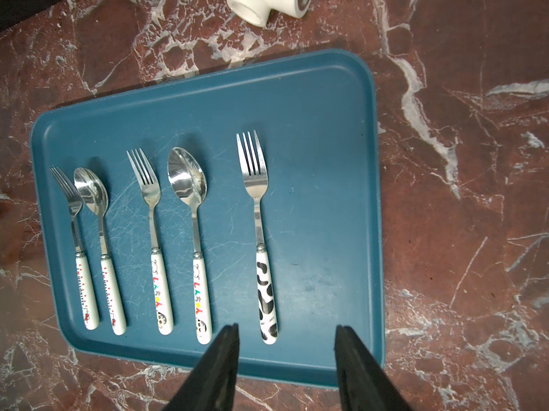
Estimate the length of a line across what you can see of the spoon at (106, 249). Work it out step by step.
True size ≈ 16.7 cm
Edge pixels: (85, 168), (126, 322)
Size in pixels = √((126 - 85)² + (322 - 168)²) = 159 px
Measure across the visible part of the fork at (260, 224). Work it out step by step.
True size ≈ 18.1 cm
Edge pixels: (249, 132), (275, 341)
Size in pixels = √((275 - 249)² + (341 - 132)²) = 211 px
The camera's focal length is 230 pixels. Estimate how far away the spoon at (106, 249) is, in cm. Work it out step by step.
Depth = focal length × true size / size in pixels = 230 × 16.7 / 159 = 24.2 cm
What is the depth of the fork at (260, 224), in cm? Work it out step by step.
Depth = focal length × true size / size in pixels = 230 × 18.1 / 211 = 19.7 cm
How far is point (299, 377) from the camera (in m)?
0.222
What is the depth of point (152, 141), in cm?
24.0
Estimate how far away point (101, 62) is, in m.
0.254
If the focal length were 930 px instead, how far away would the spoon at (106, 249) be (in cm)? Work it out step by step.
Depth = focal length × true size / size in pixels = 930 × 16.7 / 159 = 97.7 cm
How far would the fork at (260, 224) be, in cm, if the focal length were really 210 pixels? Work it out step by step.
Depth = focal length × true size / size in pixels = 210 × 18.1 / 211 = 18.0 cm
